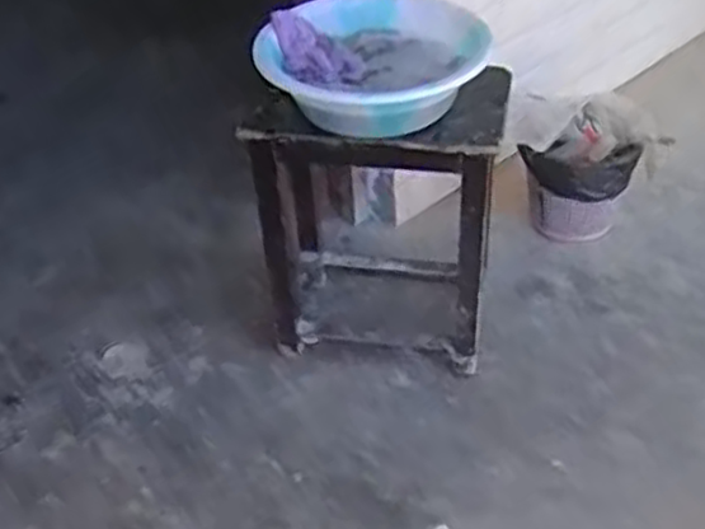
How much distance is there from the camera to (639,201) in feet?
6.245

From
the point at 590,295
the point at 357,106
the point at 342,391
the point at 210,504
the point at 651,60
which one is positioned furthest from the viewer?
the point at 651,60

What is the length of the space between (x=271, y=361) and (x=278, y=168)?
36.6 centimetres

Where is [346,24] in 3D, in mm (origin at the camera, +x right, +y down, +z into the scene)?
(-9, -377, 1403)

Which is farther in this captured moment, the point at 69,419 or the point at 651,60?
the point at 651,60

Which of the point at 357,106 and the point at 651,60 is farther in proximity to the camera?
the point at 651,60

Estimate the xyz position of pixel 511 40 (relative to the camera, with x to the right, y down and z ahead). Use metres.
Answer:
(0.340, -0.478, 1.888)

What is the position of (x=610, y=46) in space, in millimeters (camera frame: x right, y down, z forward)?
(646, -545, 2204)

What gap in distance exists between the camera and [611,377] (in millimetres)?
1541

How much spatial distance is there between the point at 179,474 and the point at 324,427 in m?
0.245

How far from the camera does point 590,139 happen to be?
1.718 m

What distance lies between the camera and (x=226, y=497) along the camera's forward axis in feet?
4.531

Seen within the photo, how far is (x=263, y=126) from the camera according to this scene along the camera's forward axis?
1.339 m

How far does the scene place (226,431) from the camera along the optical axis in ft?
4.832

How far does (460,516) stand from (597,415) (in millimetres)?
316

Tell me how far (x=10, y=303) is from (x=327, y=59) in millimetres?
860

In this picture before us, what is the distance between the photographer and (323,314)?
1605mm

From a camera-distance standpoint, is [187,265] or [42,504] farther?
[187,265]

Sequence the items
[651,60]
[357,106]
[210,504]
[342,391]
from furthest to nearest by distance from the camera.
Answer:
[651,60], [342,391], [210,504], [357,106]

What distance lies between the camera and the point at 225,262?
1889mm

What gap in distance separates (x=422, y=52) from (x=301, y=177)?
0.289 m

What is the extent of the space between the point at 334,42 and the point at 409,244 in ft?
2.111

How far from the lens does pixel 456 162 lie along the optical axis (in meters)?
1.320
